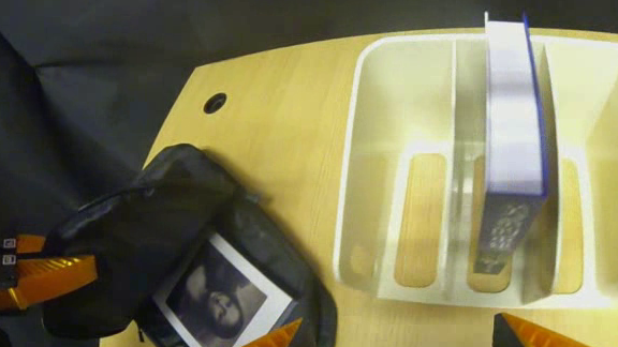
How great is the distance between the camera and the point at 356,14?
51.9cm

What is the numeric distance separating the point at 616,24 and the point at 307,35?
55.2 cm

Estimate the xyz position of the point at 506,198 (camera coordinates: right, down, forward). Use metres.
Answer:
(0.088, 0.012, 0.135)

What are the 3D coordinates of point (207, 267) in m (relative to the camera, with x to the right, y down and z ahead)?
(-0.137, 0.133, 0.419)

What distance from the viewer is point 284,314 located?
0.347 meters

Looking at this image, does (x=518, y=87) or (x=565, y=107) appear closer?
(x=518, y=87)

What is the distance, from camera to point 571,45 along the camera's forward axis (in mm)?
206

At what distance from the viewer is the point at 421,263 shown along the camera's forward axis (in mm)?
341

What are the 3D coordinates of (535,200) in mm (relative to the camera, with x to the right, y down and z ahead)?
(100, 13, 129)

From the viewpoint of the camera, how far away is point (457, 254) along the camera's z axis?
1.053 feet

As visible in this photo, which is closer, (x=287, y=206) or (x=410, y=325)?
(x=410, y=325)

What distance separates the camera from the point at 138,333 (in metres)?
0.484

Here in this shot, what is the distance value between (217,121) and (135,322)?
449mm

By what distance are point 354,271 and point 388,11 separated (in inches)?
17.93

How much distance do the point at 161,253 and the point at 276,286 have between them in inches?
5.54

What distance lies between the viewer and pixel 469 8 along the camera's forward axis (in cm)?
43.4

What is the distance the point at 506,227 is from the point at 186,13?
0.657 metres

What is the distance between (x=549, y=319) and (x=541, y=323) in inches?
0.40

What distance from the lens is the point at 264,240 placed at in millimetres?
420

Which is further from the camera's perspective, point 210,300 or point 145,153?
point 145,153

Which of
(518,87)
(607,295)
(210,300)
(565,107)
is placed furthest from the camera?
(210,300)

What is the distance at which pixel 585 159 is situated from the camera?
30.5cm

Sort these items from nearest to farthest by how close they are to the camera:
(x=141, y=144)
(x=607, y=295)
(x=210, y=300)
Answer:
1. (x=607, y=295)
2. (x=210, y=300)
3. (x=141, y=144)
